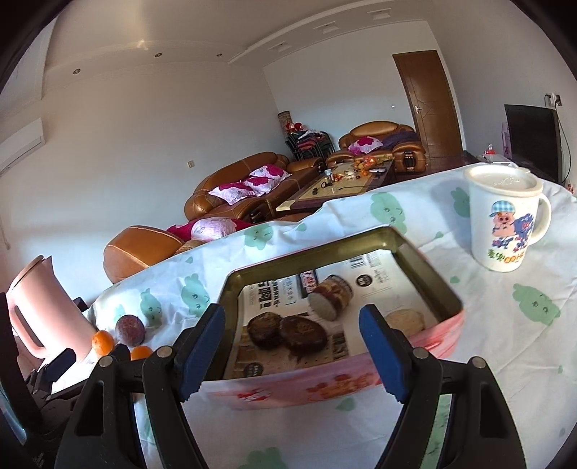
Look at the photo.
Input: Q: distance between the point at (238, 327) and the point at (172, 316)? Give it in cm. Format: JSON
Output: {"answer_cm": 13.1}
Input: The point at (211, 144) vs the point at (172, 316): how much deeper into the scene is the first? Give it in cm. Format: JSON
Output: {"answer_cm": 250.2}
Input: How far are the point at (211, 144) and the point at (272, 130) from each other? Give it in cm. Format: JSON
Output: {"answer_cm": 158.6}
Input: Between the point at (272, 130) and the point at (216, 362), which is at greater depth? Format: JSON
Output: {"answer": "point at (272, 130)"}
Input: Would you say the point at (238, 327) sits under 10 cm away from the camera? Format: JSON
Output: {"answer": false}
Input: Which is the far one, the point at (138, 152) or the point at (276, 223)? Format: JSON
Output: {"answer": "point at (138, 152)"}
